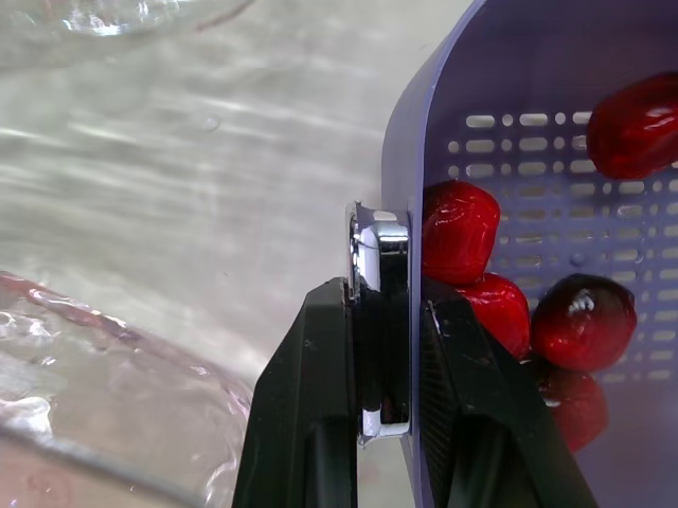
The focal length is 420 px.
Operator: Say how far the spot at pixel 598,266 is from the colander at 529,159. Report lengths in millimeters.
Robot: approximately 44 mm
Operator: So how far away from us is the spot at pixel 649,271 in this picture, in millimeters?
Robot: approximately 140 mm
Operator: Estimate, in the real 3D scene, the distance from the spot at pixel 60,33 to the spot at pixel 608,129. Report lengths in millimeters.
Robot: approximately 168 mm
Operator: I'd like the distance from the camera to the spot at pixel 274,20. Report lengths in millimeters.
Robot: approximately 133 mm
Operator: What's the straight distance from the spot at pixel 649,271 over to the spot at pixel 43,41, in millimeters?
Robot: approximately 212 mm
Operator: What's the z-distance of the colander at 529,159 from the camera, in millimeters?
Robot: approximately 129 mm
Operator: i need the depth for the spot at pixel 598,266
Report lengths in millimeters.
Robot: approximately 137 mm
